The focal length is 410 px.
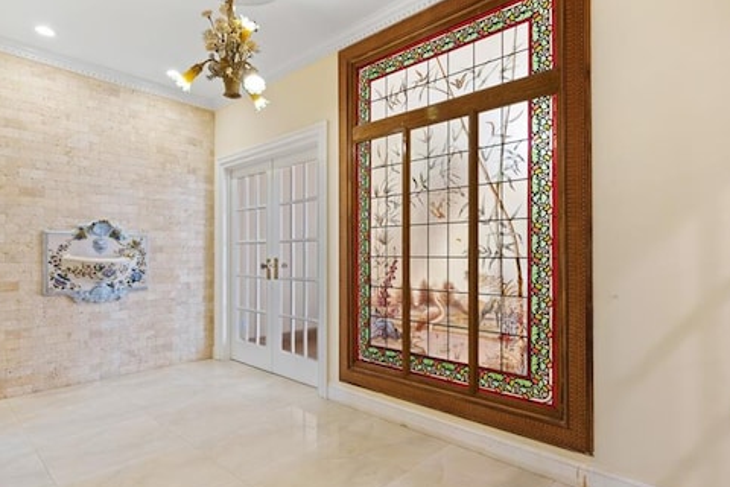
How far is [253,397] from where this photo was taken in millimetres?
3617

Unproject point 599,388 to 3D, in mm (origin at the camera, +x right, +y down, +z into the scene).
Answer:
(1247, 769, 2088)

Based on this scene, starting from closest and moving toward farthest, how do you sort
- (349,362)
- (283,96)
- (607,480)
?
(607,480)
(349,362)
(283,96)

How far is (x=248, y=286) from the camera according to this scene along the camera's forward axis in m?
4.75

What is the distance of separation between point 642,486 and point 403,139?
252 centimetres

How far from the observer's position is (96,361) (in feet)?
13.6

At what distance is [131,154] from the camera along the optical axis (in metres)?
4.40

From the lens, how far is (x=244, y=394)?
370 cm

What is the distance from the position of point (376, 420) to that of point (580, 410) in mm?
1494

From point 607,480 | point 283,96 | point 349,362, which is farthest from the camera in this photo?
point 283,96

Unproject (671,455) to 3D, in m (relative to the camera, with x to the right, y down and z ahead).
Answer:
(1.48, 1.02, 1.88)

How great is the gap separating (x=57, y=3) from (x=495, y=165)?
3.38 meters

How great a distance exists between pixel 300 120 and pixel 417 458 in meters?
3.01

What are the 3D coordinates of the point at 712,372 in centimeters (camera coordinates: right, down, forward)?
(160, 59, 179)

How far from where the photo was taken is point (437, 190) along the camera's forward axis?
2.89 m

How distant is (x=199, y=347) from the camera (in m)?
4.89

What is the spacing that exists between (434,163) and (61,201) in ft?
11.4

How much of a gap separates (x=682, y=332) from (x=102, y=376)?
188 inches

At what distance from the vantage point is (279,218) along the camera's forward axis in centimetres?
435

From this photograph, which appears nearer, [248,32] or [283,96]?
[248,32]

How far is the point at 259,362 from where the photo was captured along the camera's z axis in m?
4.54

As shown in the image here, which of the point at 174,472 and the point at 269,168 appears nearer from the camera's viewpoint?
the point at 174,472

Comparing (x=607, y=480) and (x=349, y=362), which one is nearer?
(x=607, y=480)
